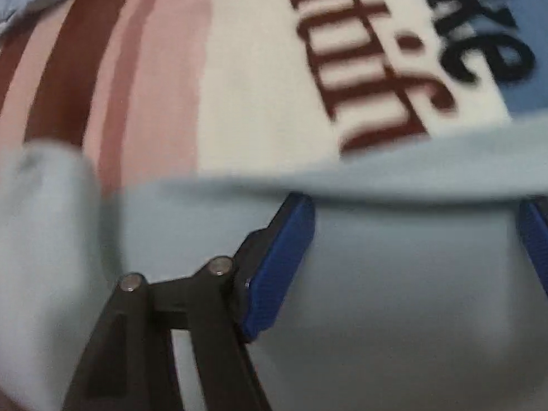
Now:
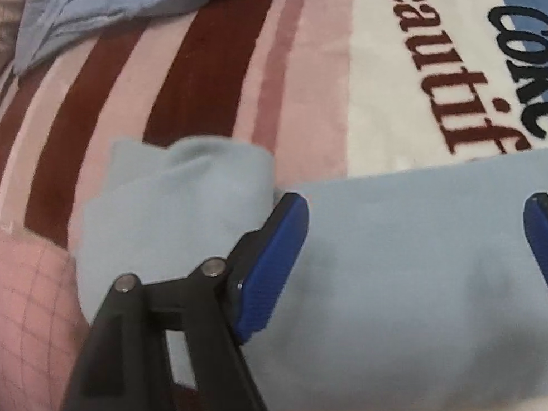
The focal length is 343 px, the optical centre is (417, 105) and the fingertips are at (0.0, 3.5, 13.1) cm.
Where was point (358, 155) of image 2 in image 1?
[210, 134]
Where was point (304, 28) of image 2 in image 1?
out of view
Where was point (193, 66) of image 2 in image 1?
[66, 53]
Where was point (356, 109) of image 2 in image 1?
[212, 73]
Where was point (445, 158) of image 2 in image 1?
[321, 127]
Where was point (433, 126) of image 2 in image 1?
[307, 82]
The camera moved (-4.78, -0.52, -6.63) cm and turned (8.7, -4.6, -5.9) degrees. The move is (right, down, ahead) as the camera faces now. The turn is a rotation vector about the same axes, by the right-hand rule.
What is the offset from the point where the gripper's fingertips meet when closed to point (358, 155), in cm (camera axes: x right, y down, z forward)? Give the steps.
In image 1: (210, 134)
Lens distortion: too large to triangulate
Estimated depth ≈ 20.2 cm
Right of the camera = (x - centre x) * depth / focal length = (358 - 417) * 20.2 / 343 = -3.5 cm
Down from the camera = (y - centre y) * depth / focal length = (155 - 105) * 20.2 / 343 = 2.9 cm
From the fingertips = (right, down, depth) - fingertips = (-3.5, 2.9, 20.2) - (0.0, 3.5, 13.1) = (-3.5, -0.6, 7.1) cm
Would the fingertips close on that exact spot? no
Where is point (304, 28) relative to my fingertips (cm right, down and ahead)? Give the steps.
In image 1: out of view, so can't triangulate
Estimated depth ≈ 25.8 cm
Right of the camera ≈ -8.9 cm
Down from the camera ≈ -6.2 cm
From the fingertips = (right, down, depth) - fingertips = (-8.9, -6.2, 25.8) - (0.0, 3.5, 13.1) = (-8.9, -9.7, 12.7) cm
Would the fingertips close on that exact spot? no
